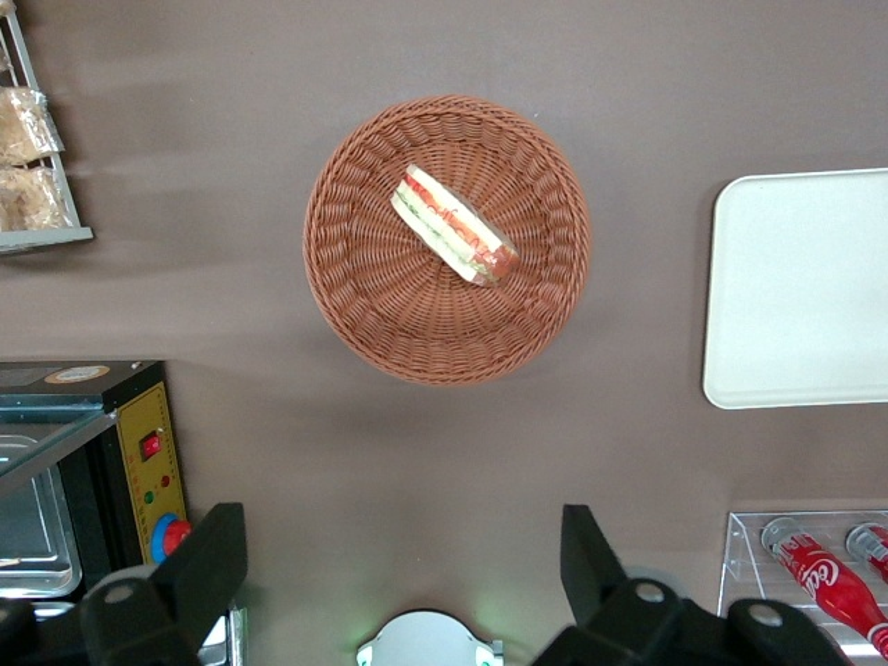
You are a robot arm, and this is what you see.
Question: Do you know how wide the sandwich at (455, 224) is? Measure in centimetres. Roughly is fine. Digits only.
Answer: 5

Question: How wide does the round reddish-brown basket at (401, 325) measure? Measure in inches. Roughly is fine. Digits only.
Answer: 11

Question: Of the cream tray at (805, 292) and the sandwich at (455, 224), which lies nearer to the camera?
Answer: sandwich

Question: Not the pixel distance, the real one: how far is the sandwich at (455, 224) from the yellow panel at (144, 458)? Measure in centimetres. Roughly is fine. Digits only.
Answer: 44

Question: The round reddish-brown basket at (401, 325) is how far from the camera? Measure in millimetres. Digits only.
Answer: 614

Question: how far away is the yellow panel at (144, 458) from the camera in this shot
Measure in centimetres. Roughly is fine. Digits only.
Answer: 60

